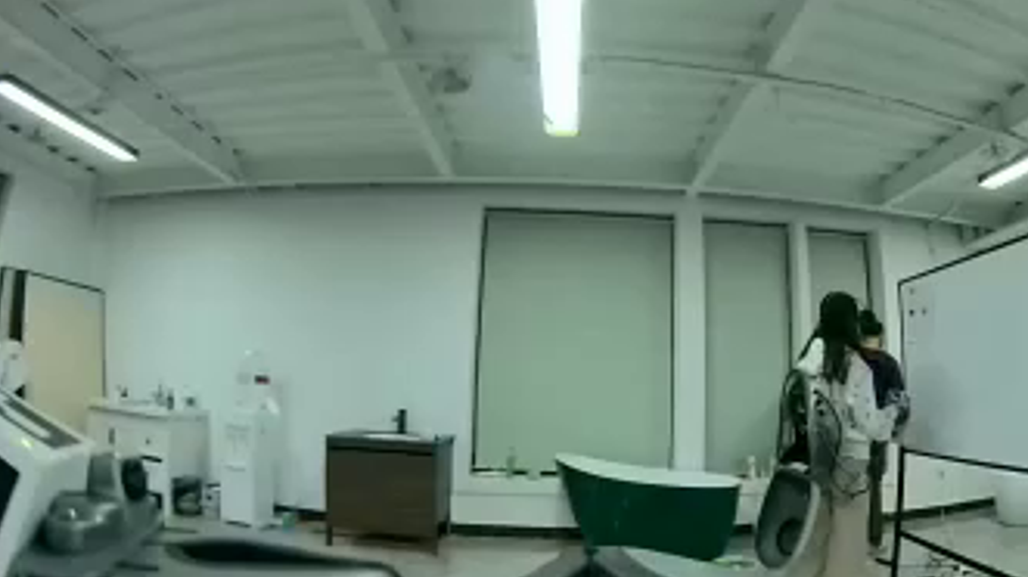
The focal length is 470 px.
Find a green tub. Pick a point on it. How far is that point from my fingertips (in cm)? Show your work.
Where the fingertips would meet: at (555, 528), depth ≈ 10.7 cm
Green tub: at (663, 507), depth ≈ 289.2 cm
Forward = object depth - fingertip depth = 289.2 - 10.7 = 278.5 cm
Right of the fingertips ≈ 51.9 cm
Down from the fingertips ≈ 124.6 cm
Distance = sqrt(forward^2 + right^2 + down^2) = sqrt(278.5^2 + 51.9^2 + 124.6^2) = 309.5 cm
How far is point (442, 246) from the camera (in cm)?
400.9
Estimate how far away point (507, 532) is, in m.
3.533
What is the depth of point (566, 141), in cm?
378.0
